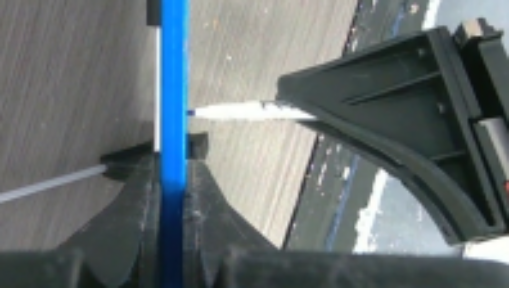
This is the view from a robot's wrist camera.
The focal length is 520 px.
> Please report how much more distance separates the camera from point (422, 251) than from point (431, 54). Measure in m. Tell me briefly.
0.410m.
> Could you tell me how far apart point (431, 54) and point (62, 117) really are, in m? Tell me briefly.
roughly 0.201m
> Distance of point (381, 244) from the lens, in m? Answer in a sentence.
That's 0.592m.
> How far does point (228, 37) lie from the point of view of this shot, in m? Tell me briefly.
0.370m or so.
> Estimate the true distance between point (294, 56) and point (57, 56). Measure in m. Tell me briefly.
Estimated: 0.205m.
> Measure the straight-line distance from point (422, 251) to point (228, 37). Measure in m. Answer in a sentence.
I'd say 0.425m.
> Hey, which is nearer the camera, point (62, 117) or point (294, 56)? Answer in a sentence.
Point (62, 117) is in front.
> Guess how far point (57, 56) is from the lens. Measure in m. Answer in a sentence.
That's 0.279m.
